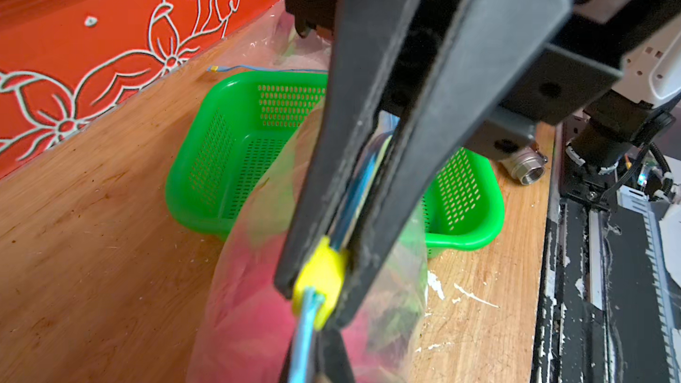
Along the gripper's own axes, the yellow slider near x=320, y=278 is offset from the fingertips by 1 millimeter right, 37 millimeters up and 17 millimeters back.
